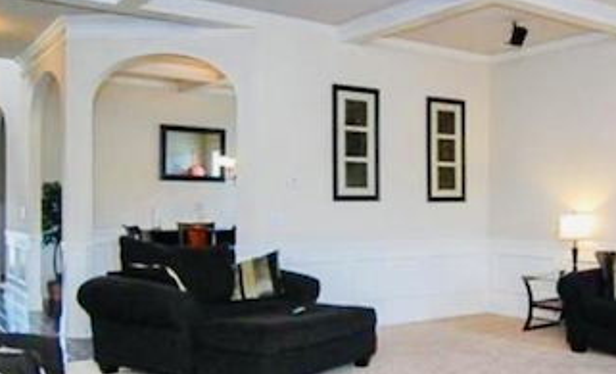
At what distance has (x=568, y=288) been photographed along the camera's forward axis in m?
5.70

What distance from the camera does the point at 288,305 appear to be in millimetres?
5542

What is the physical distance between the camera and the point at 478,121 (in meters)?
7.95

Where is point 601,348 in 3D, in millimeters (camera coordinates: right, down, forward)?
(2175, 1194, 5493)

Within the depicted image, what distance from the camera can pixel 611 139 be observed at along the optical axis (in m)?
6.63

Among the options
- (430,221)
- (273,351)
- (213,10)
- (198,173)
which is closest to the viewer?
(273,351)

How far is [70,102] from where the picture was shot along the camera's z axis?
6.81 m

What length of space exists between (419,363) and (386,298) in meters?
1.87

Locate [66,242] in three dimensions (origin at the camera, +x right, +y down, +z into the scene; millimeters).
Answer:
(-2009, 483, 6933)

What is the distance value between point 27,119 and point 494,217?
192 inches

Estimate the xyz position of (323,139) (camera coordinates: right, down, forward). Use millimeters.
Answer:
(149, -421, 7008)

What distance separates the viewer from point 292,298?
227 inches

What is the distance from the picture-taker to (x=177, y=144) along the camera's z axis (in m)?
9.95

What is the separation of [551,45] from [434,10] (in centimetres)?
183

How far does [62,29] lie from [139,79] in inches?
102

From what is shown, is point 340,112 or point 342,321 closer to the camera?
point 342,321

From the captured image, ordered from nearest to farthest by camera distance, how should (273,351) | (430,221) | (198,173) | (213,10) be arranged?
(273,351) → (213,10) → (430,221) → (198,173)

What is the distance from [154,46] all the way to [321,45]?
4.58ft

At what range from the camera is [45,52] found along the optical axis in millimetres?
7632

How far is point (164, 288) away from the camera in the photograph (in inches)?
198

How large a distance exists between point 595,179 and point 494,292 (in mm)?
1718

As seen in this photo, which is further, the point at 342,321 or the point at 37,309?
the point at 37,309

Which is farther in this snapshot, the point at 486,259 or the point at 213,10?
the point at 486,259
